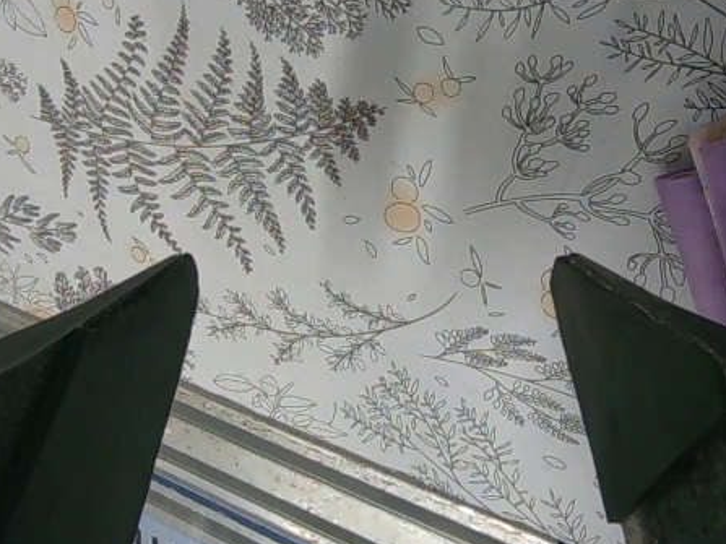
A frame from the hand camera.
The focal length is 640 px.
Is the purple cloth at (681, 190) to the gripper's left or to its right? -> right
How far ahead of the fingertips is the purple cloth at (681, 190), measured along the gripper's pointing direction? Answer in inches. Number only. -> 1
